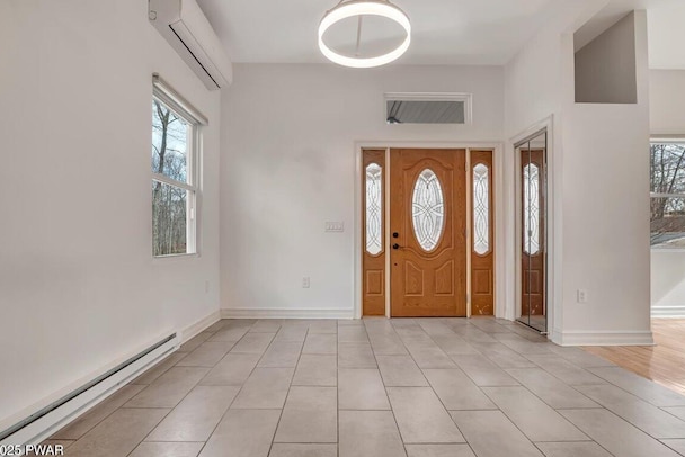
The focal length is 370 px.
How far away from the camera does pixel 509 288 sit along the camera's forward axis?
14.9 feet

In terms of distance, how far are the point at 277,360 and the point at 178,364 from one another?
0.76 metres

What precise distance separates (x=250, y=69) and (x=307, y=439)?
4.20 m

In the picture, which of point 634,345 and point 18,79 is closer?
point 18,79

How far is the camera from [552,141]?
11.9 ft

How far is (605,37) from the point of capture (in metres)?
3.93

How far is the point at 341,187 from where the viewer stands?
4.59m

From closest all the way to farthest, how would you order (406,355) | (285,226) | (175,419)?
1. (175,419)
2. (406,355)
3. (285,226)

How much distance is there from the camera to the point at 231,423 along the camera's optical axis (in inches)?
76.9

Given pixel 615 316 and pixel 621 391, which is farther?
pixel 615 316

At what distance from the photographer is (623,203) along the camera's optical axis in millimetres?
3485

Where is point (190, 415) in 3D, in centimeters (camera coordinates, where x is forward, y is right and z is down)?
(204, -83, 103)

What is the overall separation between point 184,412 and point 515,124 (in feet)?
14.3

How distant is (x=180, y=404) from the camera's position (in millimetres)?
2181

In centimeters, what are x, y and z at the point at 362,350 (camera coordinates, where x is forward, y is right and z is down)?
(327, 17, 107)

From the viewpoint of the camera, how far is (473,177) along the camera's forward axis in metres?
4.78

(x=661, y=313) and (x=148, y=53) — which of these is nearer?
(x=148, y=53)

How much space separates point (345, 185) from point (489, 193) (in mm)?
1844

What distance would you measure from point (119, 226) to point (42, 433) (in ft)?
3.93

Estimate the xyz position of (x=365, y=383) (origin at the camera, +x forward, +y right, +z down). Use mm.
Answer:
(2513, 155, 1044)

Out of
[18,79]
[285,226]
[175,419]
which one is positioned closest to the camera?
[18,79]

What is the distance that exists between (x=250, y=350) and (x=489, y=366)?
1.97m

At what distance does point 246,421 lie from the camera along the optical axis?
1.98m
